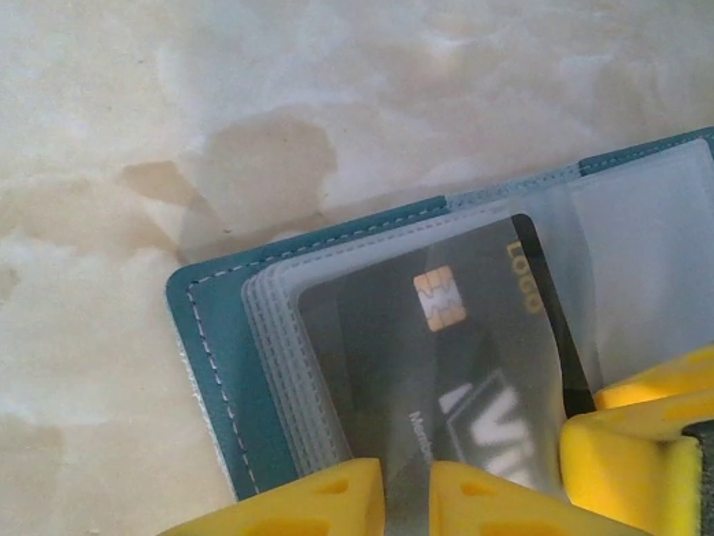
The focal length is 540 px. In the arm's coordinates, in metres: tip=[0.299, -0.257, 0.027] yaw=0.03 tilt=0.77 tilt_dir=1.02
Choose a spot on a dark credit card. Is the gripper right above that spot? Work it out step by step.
Dark credit card: pixel (437, 351)
Spot straight below the gripper: (394, 484)
Offset right in the image ≈ 0.009 m
Offset up in the image ≈ 0.024 m
Image right, in the arm's axes = (cos(yaw), sin(yaw)) = (cos(0.03), sin(0.03)) = (1.000, 0.030)
Image up, in the arm's axes = (-sin(yaw), cos(yaw)) = (-0.030, 1.000)
Move = offset right × image right + offset up × image up = 0.009 × (1.000, 0.030) + 0.024 × (-0.030, 1.000) = (0.008, 0.024) m
New position = tip + move = (0.299, -0.257) + (0.008, 0.024) = (0.307, -0.233) m
Length of the move = √(0.008² + 0.024²) = 0.025 m
Lined up (within 0.02 m)? 0.025 ≥ 0.02, so no
